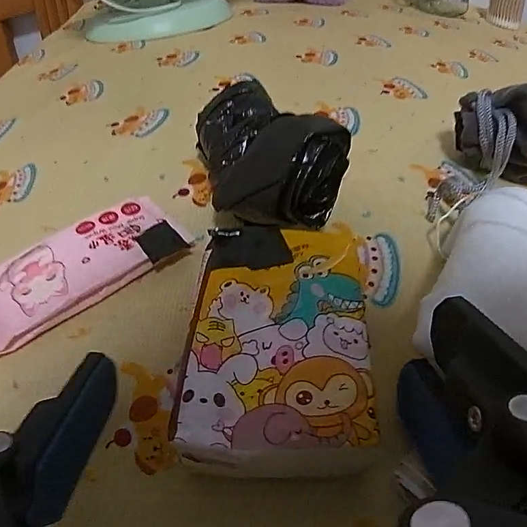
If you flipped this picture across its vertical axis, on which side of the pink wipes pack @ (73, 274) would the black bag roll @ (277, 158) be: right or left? Left.
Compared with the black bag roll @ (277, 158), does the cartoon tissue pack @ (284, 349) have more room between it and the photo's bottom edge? No.
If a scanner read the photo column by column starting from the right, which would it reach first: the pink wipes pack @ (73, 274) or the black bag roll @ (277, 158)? The black bag roll.
